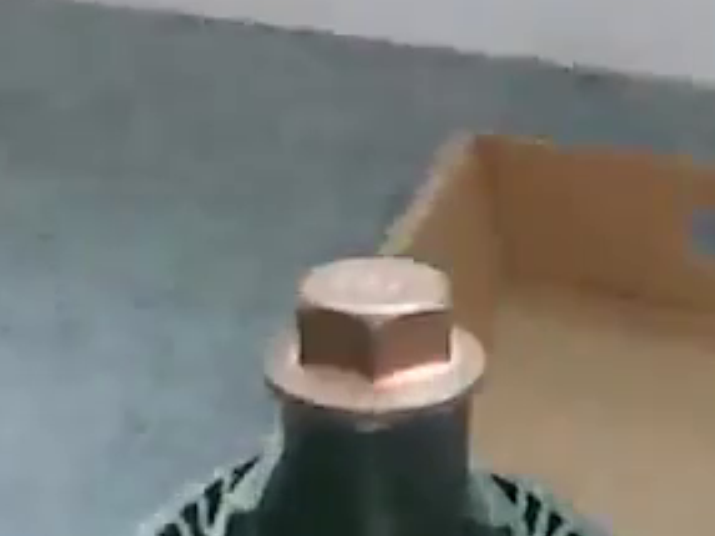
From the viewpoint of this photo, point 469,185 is 36.5cm away.
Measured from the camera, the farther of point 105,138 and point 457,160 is point 105,138.
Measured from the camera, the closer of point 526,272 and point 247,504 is point 247,504.
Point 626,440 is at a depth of 34.7cm.
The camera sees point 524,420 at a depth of 36.2cm.
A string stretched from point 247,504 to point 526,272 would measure 29.1cm.
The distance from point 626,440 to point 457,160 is 10.2cm.
